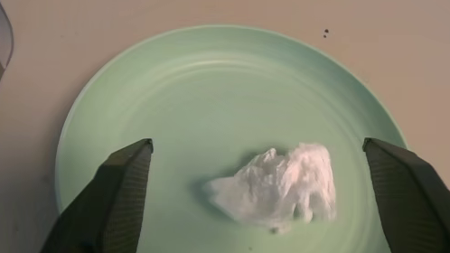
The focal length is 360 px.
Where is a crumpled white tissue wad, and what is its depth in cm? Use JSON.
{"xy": [278, 184], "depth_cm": 19.2}
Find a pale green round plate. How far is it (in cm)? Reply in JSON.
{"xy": [126, 131], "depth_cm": 20.4}
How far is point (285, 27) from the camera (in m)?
0.30
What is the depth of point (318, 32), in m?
0.30
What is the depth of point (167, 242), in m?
0.18
